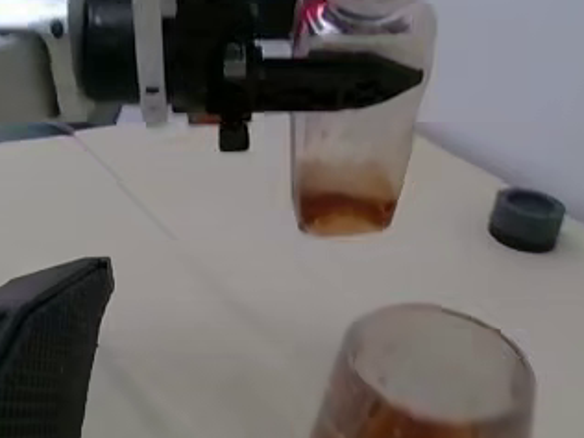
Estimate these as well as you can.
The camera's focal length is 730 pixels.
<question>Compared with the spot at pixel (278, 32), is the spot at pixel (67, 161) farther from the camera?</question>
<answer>Yep.</answer>
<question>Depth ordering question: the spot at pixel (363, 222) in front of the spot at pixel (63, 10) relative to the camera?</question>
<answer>Nope.</answer>
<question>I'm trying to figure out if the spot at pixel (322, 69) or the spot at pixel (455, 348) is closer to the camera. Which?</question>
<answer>Closer: the spot at pixel (455, 348)</answer>
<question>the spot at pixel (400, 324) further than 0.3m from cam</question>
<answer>Nope.</answer>
